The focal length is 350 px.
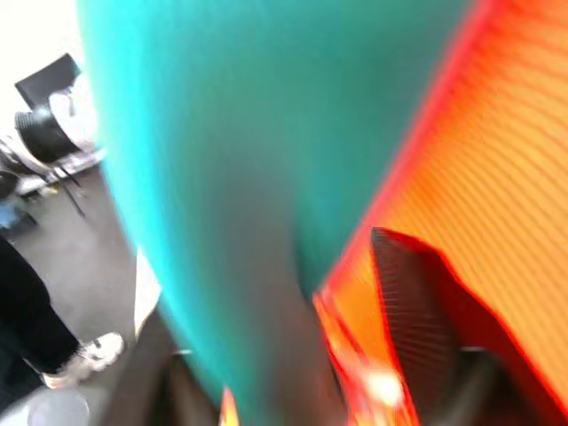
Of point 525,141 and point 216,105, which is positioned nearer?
point 216,105

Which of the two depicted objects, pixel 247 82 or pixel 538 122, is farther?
pixel 538 122

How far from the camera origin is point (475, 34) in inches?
4.09

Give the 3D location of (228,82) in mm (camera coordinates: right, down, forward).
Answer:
(-10, -27, 72)

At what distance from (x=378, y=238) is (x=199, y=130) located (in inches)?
2.09

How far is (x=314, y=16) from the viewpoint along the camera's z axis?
76mm

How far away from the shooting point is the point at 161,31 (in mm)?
64

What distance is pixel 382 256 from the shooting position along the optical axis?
3.52 inches

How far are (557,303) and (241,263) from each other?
0.395 ft

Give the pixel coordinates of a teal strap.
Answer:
(267, 160)

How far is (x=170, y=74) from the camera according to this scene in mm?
67

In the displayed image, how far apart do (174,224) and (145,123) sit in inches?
0.84

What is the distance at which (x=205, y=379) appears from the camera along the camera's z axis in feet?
0.24

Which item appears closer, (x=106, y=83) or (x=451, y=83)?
(x=106, y=83)

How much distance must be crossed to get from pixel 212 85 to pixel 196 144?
0.040 ft

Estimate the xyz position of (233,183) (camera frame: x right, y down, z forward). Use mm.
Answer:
(-10, -6, 76)

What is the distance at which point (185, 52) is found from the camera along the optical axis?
0.07 meters

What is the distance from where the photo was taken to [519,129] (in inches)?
4.62
